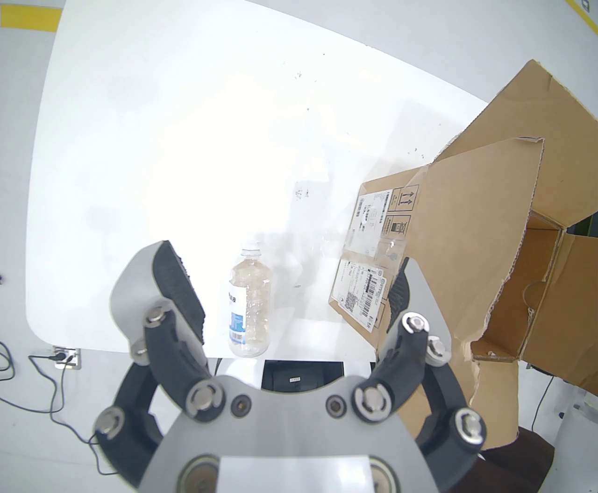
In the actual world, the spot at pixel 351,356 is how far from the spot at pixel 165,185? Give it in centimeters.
approximately 47.2 cm
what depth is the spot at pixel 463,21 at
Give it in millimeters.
approximately 550 mm
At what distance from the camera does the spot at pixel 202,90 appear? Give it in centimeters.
approximately 33.1 cm
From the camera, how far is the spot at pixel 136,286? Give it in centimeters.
approximately 9.0 cm
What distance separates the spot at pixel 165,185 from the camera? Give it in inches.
approximately 13.3 in
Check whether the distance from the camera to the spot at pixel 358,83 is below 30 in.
yes
